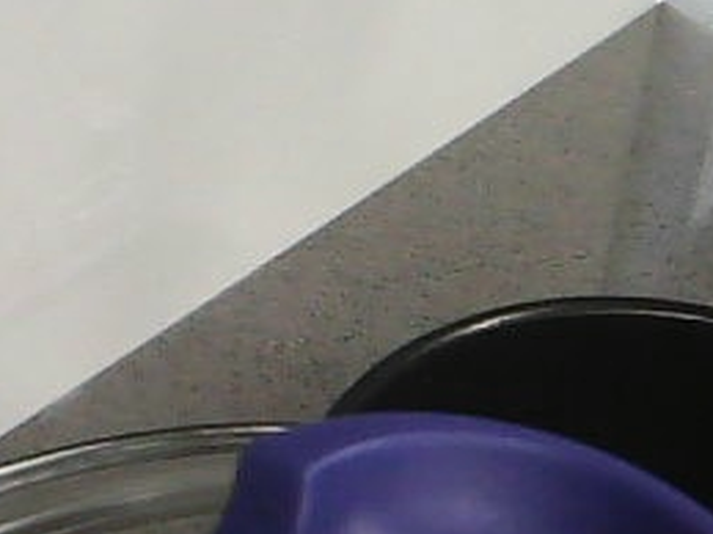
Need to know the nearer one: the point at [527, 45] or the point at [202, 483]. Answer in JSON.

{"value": "point at [202, 483]"}

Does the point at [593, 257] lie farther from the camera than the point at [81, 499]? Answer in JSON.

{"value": true}

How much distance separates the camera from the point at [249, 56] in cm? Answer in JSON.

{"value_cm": 50.9}

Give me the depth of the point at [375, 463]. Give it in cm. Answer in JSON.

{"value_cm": 11.2}

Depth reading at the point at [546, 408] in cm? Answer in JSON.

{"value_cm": 34.0}

